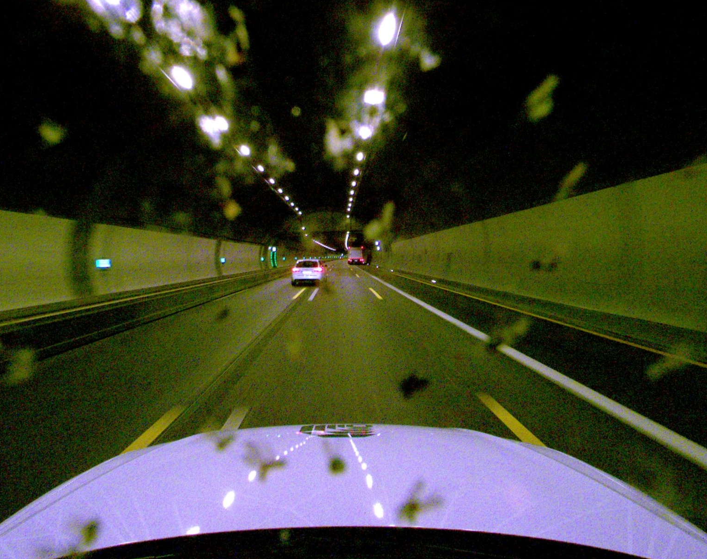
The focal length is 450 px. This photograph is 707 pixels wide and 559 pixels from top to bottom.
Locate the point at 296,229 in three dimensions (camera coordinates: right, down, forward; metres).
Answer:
(-8.56, -7.24, 64.94)

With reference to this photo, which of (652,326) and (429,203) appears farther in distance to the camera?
(429,203)

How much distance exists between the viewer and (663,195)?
9385 mm

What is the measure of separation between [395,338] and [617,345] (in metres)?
3.63

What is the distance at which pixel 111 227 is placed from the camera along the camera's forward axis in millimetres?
18914

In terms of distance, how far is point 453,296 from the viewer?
1690 cm

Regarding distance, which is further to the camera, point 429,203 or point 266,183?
point 266,183

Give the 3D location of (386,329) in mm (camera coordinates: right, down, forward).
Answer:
(649, 1011, 9400)

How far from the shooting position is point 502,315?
11554mm

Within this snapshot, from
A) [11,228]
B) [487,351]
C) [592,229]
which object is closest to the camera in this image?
[487,351]

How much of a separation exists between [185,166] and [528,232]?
15.9 metres

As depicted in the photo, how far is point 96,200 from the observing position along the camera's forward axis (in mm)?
17006

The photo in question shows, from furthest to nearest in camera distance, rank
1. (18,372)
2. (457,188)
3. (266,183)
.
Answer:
(266,183)
(457,188)
(18,372)

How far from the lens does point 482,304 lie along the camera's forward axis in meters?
14.2

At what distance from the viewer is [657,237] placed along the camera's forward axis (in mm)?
9769

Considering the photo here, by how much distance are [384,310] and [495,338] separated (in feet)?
15.7

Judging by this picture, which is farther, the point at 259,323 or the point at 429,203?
the point at 429,203

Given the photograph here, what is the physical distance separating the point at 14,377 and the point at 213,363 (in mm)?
2502

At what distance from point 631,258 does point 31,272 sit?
17.3m

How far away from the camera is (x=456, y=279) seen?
2475 centimetres

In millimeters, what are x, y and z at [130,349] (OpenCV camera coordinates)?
(-3785, 1164, 7461)

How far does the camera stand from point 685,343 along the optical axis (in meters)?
7.40

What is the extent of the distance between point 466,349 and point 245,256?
141ft
